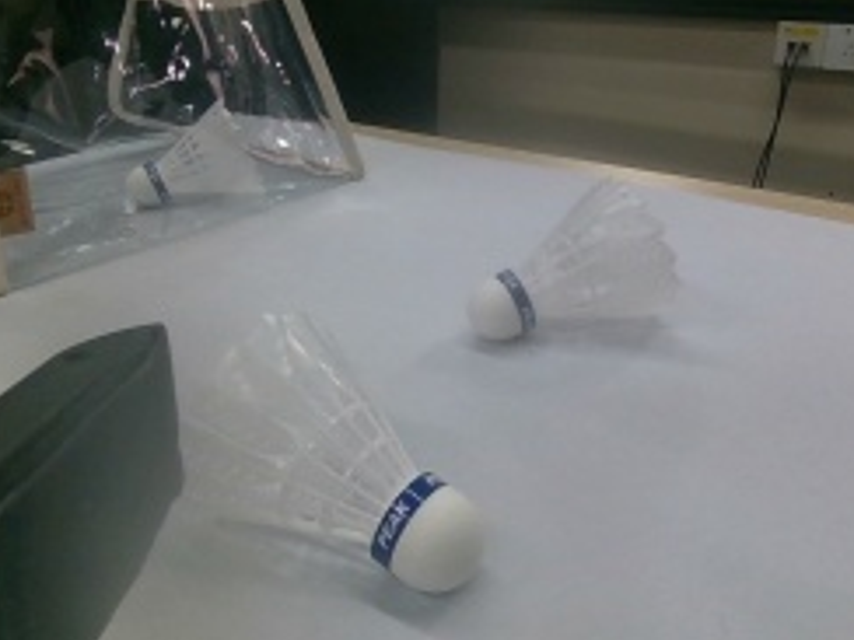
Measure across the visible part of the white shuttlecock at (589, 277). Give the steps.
Actual size ≈ 7.0 cm
Opposite edges: (524, 335), (656, 219)
Apparent size = √((656 − 524)² + (335 − 219)²) = 176 px
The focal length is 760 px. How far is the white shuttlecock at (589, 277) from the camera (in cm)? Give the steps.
Depth = focal length × actual size ÷ apparent size = 760 × 7.0 ÷ 176 = 30.2 cm
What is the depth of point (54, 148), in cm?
41.1
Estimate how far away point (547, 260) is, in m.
0.309
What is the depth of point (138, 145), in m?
0.443
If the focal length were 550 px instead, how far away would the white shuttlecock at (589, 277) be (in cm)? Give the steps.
Depth = focal length × actual size ÷ apparent size = 550 × 7.0 ÷ 176 = 21.9 cm
